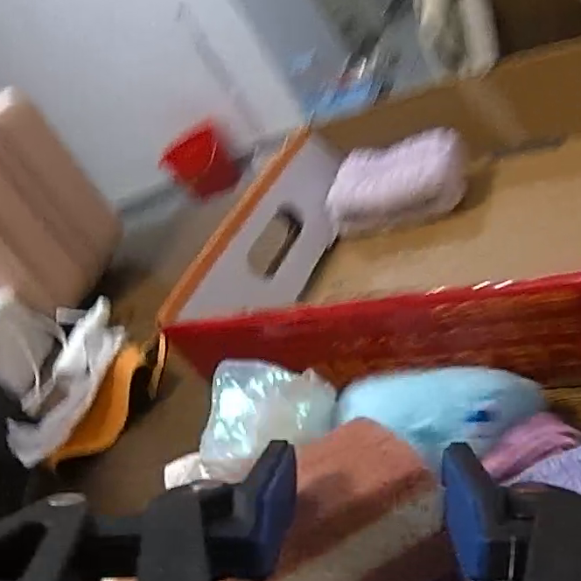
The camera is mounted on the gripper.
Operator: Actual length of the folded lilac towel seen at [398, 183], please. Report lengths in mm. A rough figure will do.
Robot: 102 mm
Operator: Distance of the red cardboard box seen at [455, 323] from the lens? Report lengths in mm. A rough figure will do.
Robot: 268 mm
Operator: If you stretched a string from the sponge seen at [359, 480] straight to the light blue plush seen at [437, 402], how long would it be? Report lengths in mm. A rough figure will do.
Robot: 89 mm
